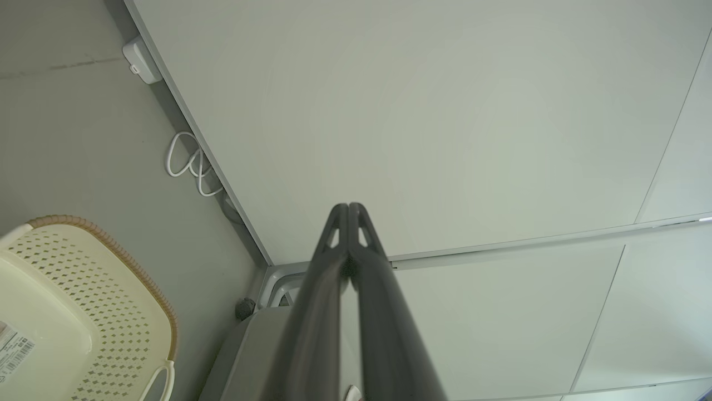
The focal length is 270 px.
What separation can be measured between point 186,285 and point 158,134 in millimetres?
381

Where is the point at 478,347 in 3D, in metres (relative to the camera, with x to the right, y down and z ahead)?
(0.531, 0.675, 1.156)

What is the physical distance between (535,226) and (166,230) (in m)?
1.02

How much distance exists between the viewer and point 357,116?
0.66m

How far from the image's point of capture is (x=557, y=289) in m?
0.94

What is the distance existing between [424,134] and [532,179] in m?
0.33

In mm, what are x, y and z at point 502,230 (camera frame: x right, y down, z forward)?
(453, 122, 837)

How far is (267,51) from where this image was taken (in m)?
0.59

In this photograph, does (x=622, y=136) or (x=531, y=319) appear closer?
(x=622, y=136)

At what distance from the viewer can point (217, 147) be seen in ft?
2.36

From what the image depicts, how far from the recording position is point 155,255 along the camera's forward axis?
596 millimetres

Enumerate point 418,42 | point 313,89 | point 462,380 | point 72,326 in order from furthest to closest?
1. point 462,380
2. point 313,89
3. point 418,42
4. point 72,326

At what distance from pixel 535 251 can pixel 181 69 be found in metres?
1.10

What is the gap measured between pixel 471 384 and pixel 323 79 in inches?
61.23

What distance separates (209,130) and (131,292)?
0.43 metres

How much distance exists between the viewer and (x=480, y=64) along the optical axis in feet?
1.93

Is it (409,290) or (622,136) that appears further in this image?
(409,290)

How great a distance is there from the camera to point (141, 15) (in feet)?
1.82

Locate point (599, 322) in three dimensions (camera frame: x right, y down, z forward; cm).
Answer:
(95.7, 51.6, 102.0)

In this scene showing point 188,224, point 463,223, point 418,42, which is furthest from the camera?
point 463,223

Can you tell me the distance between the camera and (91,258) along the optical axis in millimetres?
364

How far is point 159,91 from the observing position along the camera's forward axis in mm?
679

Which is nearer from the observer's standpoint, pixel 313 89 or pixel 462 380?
pixel 313 89
